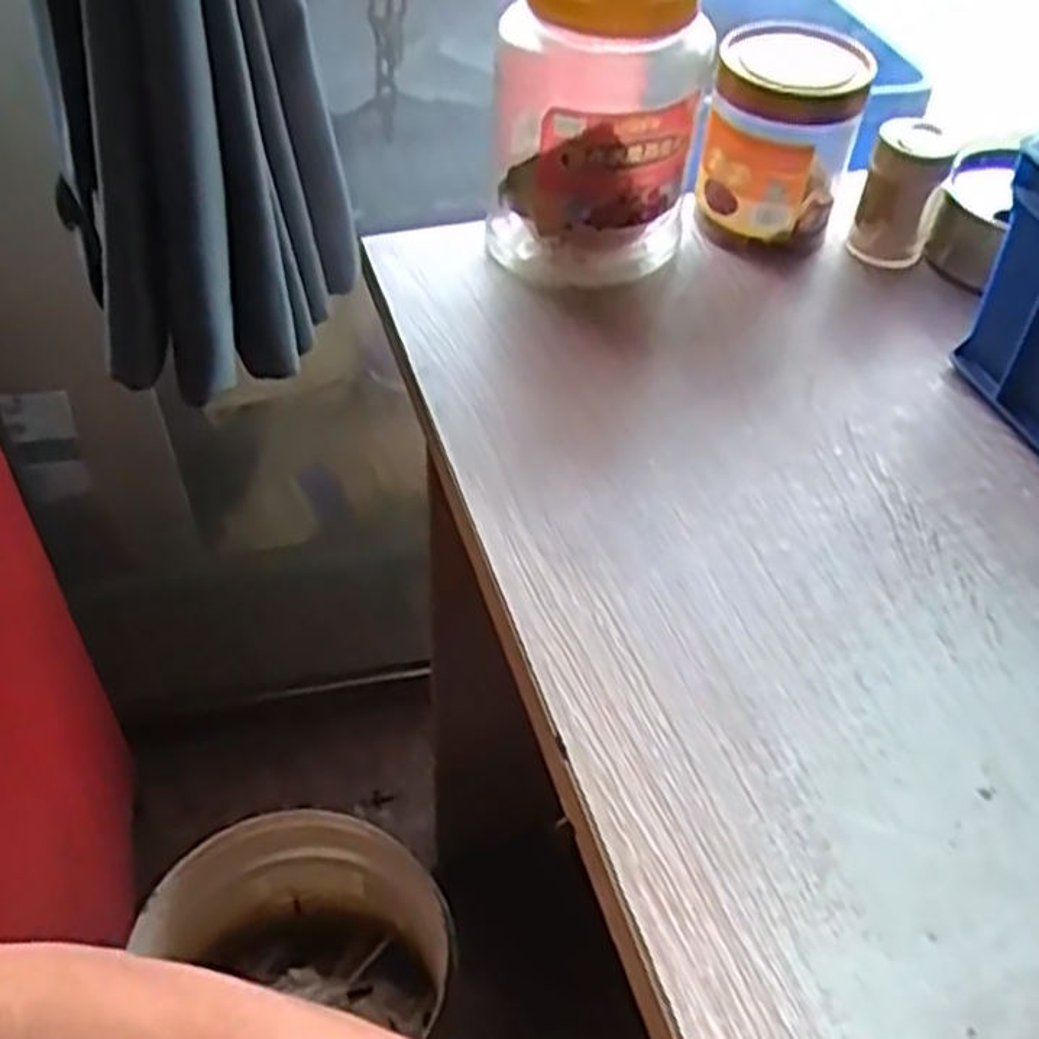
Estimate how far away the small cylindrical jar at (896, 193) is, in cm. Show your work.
Edges: (926, 119), (873, 266)
True size ~ 9.3 cm
Size in the image = sqrt((926 - 873)**2 + (266 - 119)**2) = 156 px
Focal length ~ 1070 px
Depth = focal length * true size / size in the image = 1070 * 9.3 / 156 = 63.8 cm
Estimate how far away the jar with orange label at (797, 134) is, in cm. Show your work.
Edges: (807, 23), (764, 244)
True size ~ 13.2 cm
Size in the image = sqrt((807 - 764)**2 + (244 - 23)**2) = 225 px
Depth = focal length * true size / size in the image = 1070 * 13.2 / 225 = 62.8 cm
